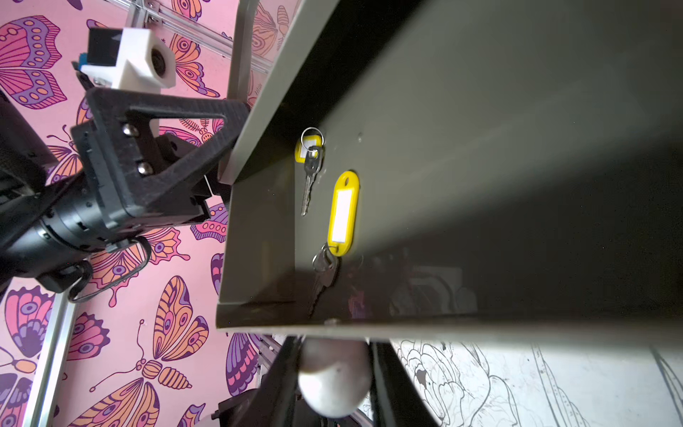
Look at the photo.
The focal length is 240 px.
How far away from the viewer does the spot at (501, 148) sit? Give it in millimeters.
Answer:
About 74 mm
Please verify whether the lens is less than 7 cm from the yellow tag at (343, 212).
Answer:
No
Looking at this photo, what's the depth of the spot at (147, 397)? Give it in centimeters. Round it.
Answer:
About 50 cm
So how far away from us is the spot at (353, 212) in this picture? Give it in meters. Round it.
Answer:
About 0.14 m
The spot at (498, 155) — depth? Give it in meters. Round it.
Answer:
About 0.07 m
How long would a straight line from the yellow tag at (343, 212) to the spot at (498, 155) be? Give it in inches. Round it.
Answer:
About 3 in
